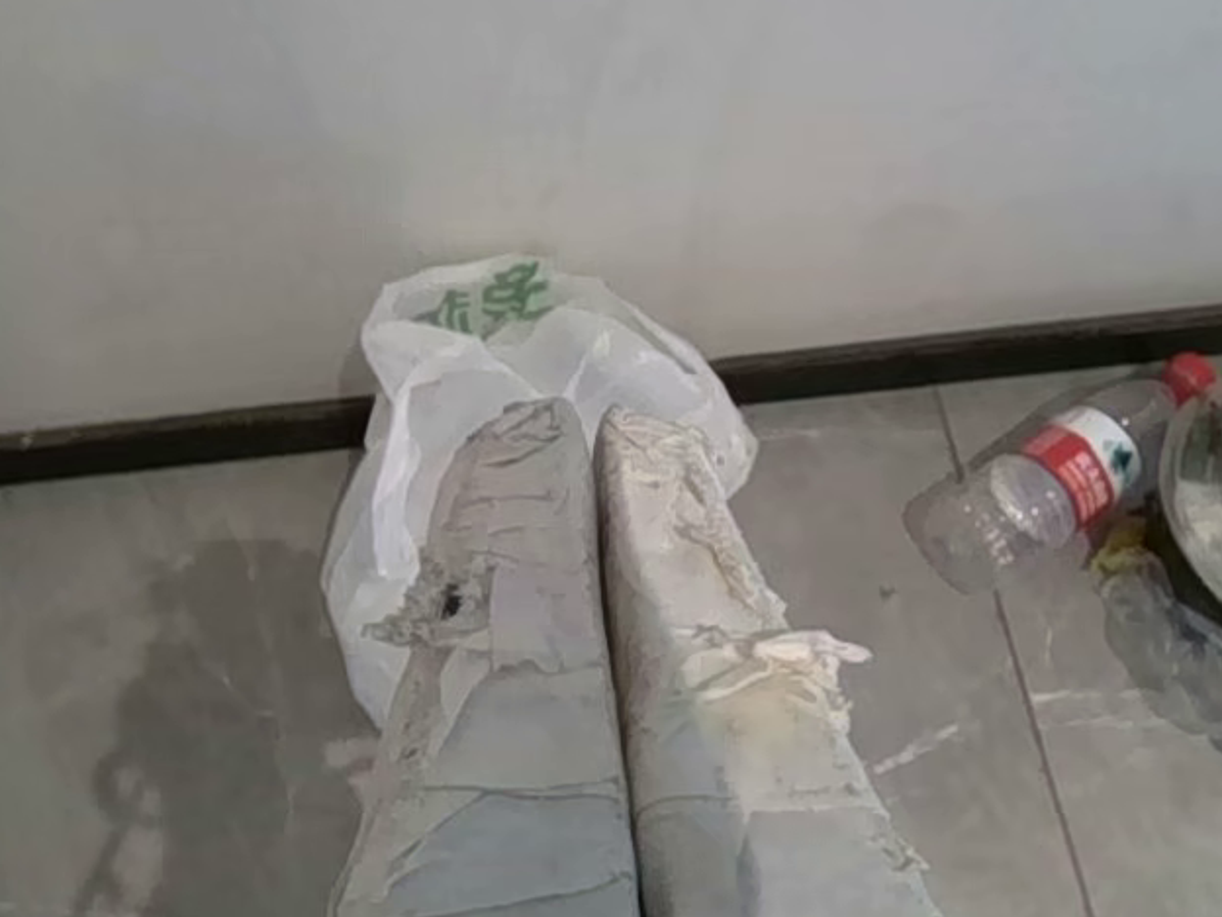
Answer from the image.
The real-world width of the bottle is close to 6.3 cm.
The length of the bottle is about 16.5 cm.
